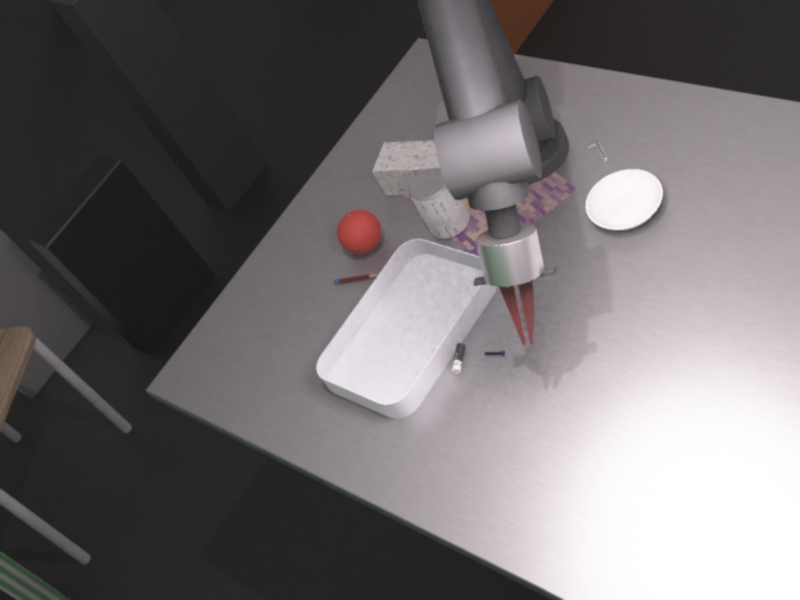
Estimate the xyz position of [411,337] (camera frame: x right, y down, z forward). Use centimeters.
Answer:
(1.9, 6.2, 191.5)

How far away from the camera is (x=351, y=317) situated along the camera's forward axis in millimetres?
1944

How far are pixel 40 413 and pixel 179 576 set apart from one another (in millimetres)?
807

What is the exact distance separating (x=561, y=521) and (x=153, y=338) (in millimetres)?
1903

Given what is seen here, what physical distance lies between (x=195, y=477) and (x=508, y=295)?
1.56 meters

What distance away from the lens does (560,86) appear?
2141mm

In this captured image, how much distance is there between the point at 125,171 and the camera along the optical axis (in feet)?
9.98

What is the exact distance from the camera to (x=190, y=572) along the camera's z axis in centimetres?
279.0

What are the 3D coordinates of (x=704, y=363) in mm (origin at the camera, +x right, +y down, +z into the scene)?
(439, 92, 1676)

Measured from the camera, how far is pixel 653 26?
3.31 meters

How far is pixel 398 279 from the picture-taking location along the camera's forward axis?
2004 mm

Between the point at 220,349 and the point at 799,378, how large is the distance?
99.1 cm

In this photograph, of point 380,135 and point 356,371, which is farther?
point 380,135

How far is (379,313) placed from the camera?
1974mm

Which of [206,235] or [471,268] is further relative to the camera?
[206,235]

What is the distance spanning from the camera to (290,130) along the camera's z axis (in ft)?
12.03

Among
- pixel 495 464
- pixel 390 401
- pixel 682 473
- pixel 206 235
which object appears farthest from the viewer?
pixel 206 235
